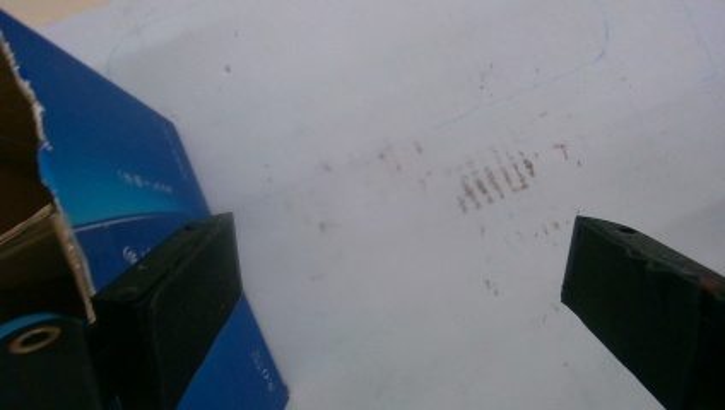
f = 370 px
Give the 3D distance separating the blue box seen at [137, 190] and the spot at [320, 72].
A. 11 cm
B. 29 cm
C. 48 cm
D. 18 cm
D.
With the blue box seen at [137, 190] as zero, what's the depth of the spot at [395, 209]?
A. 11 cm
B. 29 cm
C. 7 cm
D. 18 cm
A.
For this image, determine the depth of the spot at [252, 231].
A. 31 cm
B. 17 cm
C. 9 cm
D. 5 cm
A.
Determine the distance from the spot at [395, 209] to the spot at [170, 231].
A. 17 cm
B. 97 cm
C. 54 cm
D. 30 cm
A.
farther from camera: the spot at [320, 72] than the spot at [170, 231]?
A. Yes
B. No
A.
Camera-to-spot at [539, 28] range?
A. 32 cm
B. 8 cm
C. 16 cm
A.
